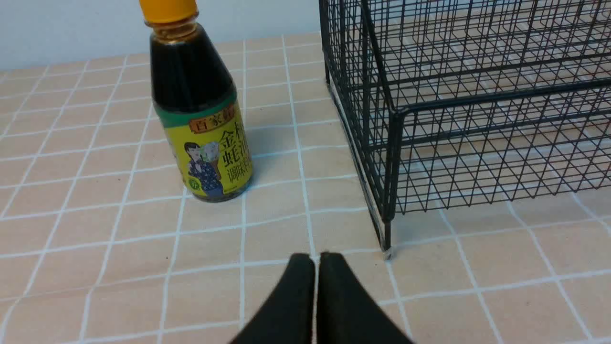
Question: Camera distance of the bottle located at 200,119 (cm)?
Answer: 29.5 centimeters

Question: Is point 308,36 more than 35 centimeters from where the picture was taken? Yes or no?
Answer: yes

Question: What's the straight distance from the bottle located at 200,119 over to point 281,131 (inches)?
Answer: 5.3 inches

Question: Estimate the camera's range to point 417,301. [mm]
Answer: 272 millimeters

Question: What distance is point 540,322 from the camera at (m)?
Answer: 0.257 meters

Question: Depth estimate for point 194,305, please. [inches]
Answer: 11.1 inches

